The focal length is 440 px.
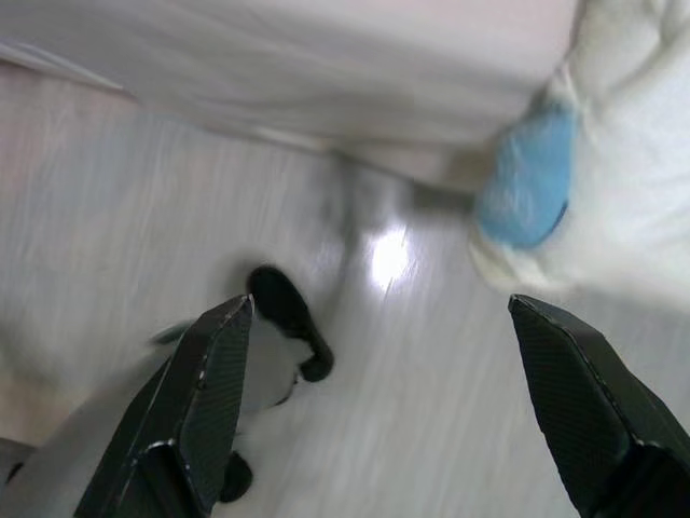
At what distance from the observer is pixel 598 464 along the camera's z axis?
0.242 feet

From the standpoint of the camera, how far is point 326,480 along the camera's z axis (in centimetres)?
66.0

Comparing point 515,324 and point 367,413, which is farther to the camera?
point 367,413

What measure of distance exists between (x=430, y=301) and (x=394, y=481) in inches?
10.95

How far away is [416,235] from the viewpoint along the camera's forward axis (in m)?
0.648

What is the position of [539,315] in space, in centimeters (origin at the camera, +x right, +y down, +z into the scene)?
(4.4, 1.4, 9.8)

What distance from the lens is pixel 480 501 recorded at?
25.72 inches

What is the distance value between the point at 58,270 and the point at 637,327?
2.827 feet

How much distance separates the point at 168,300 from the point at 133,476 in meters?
0.627

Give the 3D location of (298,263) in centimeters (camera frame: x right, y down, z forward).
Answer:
(-7.0, 1.5, 64.9)

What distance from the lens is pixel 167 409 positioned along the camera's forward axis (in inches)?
2.86

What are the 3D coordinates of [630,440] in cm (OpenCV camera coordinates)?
(4.4, 2.9, 6.7)

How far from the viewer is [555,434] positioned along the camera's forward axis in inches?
3.51

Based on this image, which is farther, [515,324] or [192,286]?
[192,286]

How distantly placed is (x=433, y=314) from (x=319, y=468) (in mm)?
291

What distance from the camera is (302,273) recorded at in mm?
649

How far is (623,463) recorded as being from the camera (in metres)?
0.068

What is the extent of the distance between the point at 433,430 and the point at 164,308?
17.34 inches

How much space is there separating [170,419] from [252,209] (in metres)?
0.595

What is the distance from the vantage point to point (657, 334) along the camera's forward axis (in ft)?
2.057

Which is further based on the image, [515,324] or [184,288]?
[184,288]
